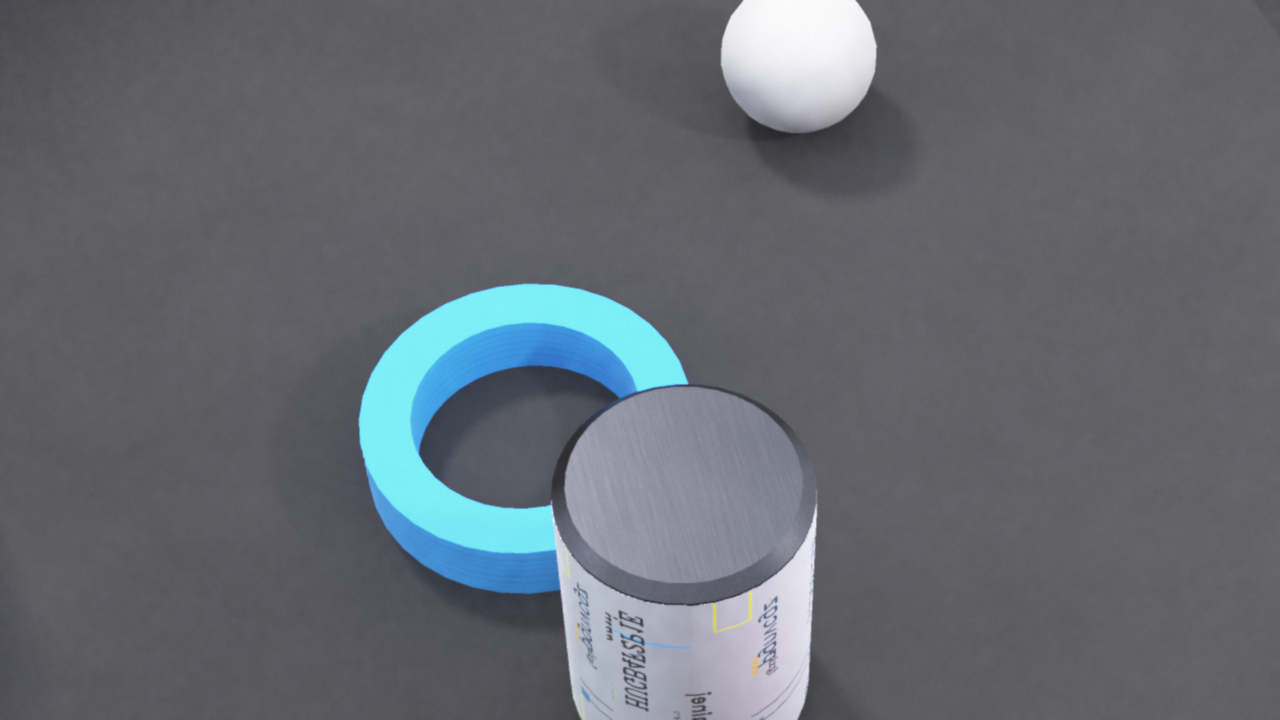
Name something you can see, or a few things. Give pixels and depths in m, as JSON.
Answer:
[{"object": "can", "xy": [686, 558], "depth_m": 0.641}]

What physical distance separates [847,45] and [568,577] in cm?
26.8

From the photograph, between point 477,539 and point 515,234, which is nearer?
point 477,539

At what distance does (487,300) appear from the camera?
80.8cm

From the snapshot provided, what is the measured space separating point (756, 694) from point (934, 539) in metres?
0.112

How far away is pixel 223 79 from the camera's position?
2.986 feet

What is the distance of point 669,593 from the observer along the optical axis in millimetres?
637

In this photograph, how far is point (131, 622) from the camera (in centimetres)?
76.3

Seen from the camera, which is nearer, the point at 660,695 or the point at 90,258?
the point at 660,695

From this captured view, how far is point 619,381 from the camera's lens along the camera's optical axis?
31.61 inches

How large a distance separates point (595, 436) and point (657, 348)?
131 mm

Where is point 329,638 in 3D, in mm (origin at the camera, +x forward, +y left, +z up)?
(757, 99, -89)

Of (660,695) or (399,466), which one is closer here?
(660,695)

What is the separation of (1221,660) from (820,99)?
245 millimetres

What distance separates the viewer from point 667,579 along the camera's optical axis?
0.637m

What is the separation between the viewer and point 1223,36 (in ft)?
2.975

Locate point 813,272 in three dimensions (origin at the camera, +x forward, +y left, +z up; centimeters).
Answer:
(84.2, -6.2, 3.1)

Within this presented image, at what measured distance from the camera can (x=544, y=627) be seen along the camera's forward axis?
29.80 inches
